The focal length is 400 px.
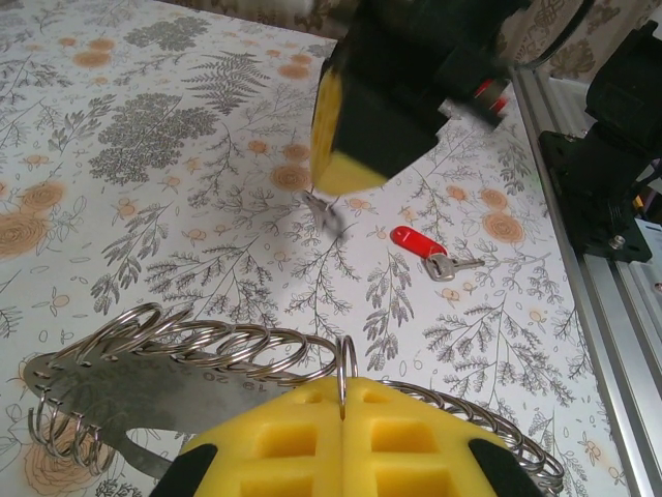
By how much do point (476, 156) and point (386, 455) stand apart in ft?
1.433

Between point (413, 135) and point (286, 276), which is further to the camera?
point (286, 276)

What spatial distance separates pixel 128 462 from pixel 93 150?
0.281 metres

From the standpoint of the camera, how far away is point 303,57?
55.5cm

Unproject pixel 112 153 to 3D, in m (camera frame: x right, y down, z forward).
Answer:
(-0.203, -0.087, 0.365)

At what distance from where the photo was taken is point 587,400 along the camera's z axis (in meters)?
0.268

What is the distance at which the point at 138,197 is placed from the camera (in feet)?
1.096

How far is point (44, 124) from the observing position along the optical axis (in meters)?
0.380

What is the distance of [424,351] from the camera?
27.6 centimetres

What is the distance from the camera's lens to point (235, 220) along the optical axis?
0.333m

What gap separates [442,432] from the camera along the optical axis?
66 mm

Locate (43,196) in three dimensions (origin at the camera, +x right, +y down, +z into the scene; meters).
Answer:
(-0.233, -0.042, 0.320)

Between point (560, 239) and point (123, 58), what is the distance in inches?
20.83

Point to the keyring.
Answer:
(208, 343)

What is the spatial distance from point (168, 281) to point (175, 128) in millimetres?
193

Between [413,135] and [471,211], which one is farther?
[471,211]

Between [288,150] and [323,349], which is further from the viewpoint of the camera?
[288,150]

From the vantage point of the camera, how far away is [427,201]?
0.384 metres
